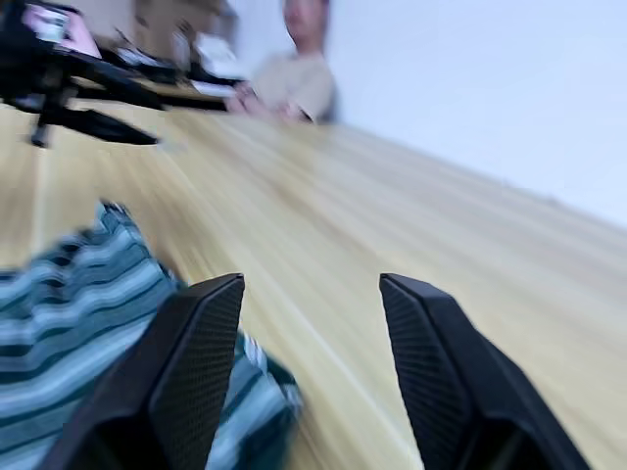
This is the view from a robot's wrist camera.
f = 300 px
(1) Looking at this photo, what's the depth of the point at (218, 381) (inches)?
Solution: The camera is 3.2 inches from the point at (218, 381).
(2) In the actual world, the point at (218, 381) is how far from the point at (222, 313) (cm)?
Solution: Around 1.8 centimeters, point to point.
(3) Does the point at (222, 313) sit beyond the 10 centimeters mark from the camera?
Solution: no
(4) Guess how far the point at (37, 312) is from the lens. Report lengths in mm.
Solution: It's roughly 189 millimeters from the lens.
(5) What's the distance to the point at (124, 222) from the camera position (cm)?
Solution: Maybe 28.0 centimeters.
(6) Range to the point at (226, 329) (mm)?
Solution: Estimated at 89 millimeters.
